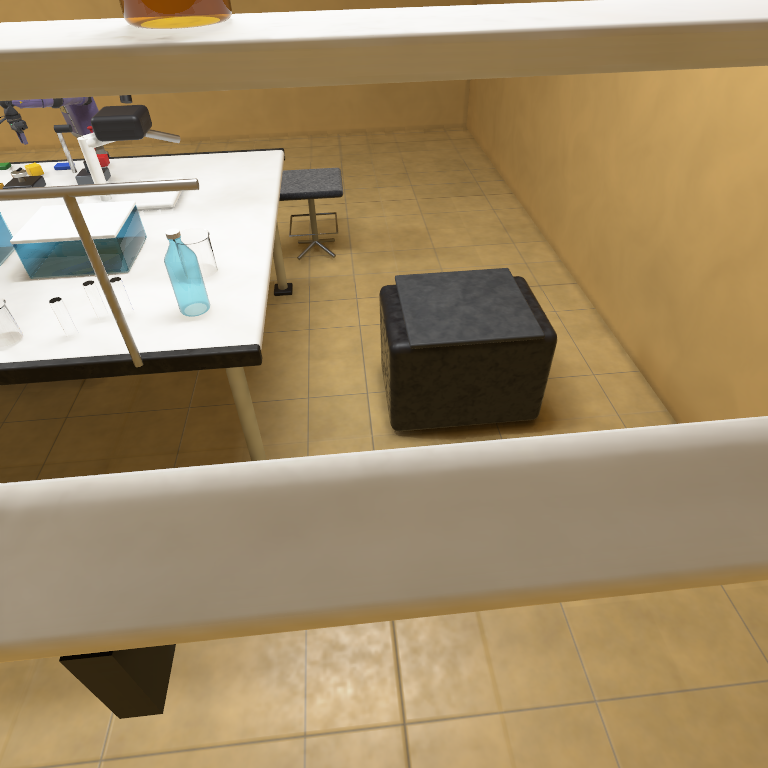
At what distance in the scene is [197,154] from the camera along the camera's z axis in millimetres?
2968

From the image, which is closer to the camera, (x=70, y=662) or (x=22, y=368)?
(x=70, y=662)

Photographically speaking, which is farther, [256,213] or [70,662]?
[256,213]

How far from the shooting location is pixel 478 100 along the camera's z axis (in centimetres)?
546.3

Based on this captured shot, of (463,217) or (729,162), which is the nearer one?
(729,162)

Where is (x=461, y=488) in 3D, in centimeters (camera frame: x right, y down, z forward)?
(7.2, 9.7, 49.7)

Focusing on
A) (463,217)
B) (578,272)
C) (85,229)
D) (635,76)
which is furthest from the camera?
(463,217)

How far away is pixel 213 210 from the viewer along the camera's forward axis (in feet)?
7.87

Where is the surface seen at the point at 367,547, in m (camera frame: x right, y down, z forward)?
(-0.014, 0.139, 0.453)

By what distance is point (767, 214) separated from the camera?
190.6cm

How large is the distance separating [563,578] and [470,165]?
5269 mm

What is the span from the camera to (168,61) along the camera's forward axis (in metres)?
0.40

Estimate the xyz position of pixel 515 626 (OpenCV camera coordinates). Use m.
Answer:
(0.453, 0.836, 1.839)

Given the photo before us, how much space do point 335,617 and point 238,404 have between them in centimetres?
155.9

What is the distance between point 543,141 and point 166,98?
4000mm

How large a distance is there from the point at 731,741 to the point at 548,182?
338.1cm

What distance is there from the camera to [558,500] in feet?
1.59

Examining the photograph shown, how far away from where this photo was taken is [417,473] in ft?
1.68

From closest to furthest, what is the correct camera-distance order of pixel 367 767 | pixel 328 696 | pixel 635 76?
pixel 367 767 < pixel 328 696 < pixel 635 76

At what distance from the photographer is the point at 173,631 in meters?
0.41

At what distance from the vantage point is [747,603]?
188.3cm

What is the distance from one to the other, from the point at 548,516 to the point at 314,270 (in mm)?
3401

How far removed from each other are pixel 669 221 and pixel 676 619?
1717mm
